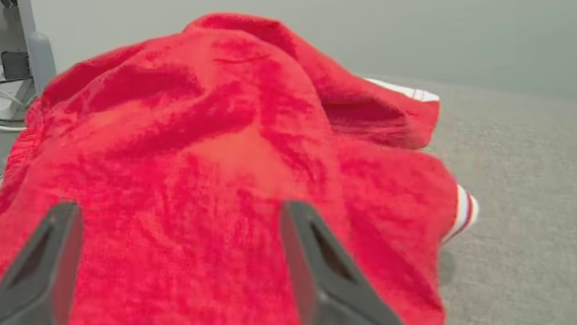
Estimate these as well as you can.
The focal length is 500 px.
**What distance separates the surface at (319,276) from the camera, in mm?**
82 mm.

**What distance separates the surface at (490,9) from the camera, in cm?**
66 cm.

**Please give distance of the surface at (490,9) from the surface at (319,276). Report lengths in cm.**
65 cm.

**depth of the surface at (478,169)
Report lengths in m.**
0.33 m.

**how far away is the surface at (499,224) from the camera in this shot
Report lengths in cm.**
29 cm.

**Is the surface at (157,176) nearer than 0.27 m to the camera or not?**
Yes.

